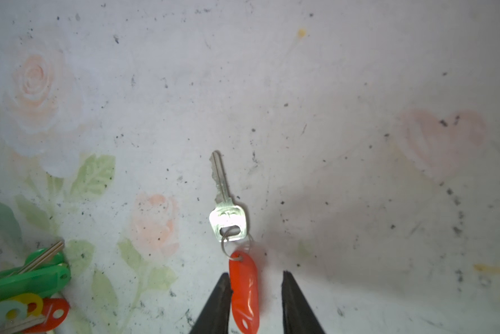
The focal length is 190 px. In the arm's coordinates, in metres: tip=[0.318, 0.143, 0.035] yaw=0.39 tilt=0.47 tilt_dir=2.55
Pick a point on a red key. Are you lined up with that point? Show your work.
Red key: pixel (243, 269)
Spot straight below the gripper: (264, 258)
Offset right in the picture ≈ -0.012 m
Offset up in the picture ≈ -0.005 m
Picture right, in the arm's axes = (cos(yaw), sin(yaw)) = (cos(0.39), sin(0.39)) = (0.925, 0.380)
Picture up, in the arm's axes = (-sin(yaw), cos(yaw)) = (-0.380, 0.925)
Move = offset right × picture right + offset up × picture up = -0.012 × (0.925, 0.380) + (-0.005) × (-0.380, 0.925) = (-0.009, -0.009) m
Target = tip + move = (0.318, 0.143) + (-0.009, -0.009) = (0.309, 0.134) m
Distance to move = √((-0.009)² + (-0.009)²) = 0.013 m
Lined up (within 0.02 m)? 0.013 < 0.02, so yes
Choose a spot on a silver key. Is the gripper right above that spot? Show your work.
Silver key: pixel (228, 215)
Spot straight below the gripper: (264, 258)
Offset right in the picture ≈ -0.024 m
Offset up in the picture ≈ 0.024 m
Picture right, in the arm's axes = (cos(yaw), sin(yaw)) = (cos(0.39), sin(0.39)) = (0.925, 0.380)
Picture up, in the arm's axes = (-sin(yaw), cos(yaw)) = (-0.380, 0.925)
Move = offset right × picture right + offset up × picture up = -0.024 × (0.925, 0.380) + 0.024 × (-0.380, 0.925) = (-0.031, 0.013) m
Target = tip + move = (0.318, 0.143) + (-0.031, 0.013) = (0.287, 0.156) m
Distance to move = √((-0.031)² + 0.013²) = 0.034 m
Lined up (within 0.02 m)? 0.034 ≥ 0.02, so no
